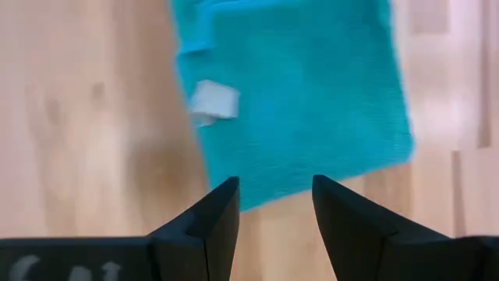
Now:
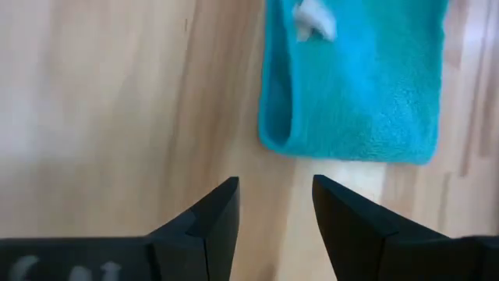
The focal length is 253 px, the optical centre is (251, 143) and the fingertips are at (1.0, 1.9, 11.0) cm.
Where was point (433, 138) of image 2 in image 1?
[405, 135]
